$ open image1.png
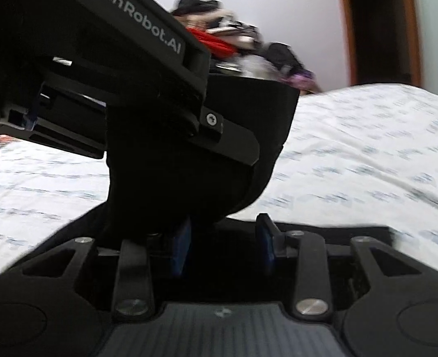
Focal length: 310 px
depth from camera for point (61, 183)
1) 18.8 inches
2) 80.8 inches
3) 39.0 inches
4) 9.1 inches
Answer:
1
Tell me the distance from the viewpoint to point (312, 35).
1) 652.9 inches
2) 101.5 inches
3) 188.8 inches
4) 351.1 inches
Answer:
2
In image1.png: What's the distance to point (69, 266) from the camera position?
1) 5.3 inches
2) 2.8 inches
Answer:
2
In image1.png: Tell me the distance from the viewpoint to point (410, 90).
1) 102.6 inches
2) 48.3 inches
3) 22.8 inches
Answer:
3
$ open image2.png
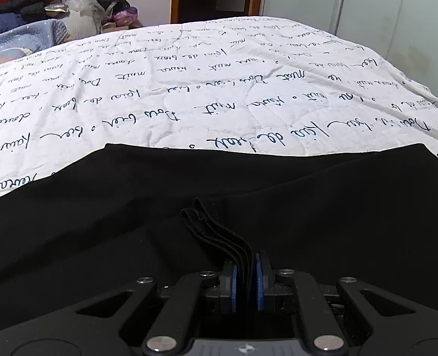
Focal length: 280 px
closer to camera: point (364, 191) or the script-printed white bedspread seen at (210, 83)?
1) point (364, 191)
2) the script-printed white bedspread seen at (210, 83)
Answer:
1
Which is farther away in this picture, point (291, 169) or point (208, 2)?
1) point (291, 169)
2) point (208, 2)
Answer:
2
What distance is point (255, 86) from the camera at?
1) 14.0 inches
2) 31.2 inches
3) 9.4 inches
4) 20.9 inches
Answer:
1
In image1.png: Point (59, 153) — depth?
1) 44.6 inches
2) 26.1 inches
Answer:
2
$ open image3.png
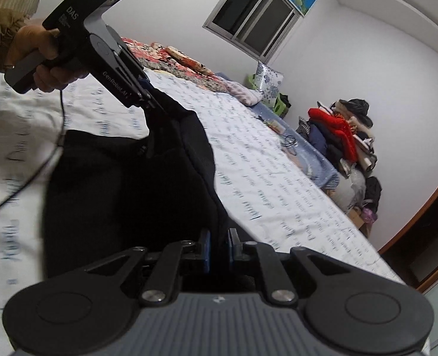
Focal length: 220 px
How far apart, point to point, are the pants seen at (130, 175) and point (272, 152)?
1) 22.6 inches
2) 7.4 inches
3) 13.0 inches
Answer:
1
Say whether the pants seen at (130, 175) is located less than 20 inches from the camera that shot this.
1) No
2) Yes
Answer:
2
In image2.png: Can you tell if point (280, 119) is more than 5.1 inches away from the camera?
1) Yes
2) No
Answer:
1
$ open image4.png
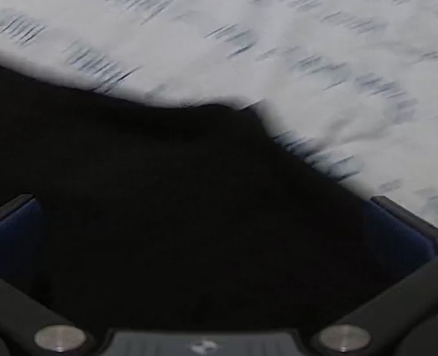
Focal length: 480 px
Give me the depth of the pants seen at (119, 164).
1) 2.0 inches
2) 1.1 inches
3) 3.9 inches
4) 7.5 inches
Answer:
4
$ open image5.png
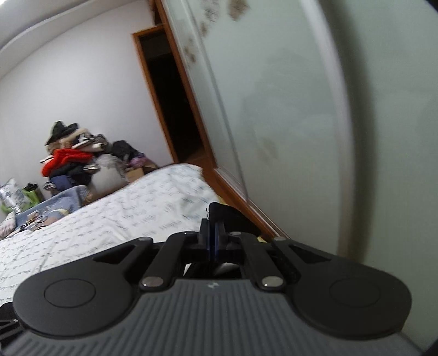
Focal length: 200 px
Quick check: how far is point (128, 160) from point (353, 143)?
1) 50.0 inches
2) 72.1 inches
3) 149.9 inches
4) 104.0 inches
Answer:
4
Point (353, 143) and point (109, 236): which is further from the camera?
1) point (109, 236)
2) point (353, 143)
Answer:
1
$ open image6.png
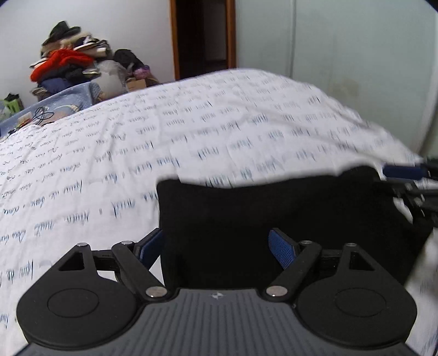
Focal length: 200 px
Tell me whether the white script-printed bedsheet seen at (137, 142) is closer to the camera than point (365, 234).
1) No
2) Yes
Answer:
1
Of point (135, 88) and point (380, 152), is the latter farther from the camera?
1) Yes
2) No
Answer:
2
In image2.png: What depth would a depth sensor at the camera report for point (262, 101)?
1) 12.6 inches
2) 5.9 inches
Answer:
1
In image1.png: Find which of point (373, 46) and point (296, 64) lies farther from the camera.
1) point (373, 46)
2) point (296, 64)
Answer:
1
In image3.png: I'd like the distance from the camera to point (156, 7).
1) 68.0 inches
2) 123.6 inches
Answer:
1
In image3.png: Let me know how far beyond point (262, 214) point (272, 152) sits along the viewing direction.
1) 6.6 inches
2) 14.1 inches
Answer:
2
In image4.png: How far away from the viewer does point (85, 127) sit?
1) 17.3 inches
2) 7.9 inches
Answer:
2
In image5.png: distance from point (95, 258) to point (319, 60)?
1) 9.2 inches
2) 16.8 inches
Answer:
2
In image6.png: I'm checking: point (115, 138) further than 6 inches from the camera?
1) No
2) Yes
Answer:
2
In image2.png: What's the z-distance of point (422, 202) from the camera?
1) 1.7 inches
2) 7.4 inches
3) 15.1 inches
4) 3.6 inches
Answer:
2
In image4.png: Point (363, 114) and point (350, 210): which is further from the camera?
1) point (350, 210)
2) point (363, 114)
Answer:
2
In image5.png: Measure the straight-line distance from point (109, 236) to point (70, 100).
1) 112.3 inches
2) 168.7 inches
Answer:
1
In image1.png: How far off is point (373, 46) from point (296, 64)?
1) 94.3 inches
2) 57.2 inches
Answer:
2
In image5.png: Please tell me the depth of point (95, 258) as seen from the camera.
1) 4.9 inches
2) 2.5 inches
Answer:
2
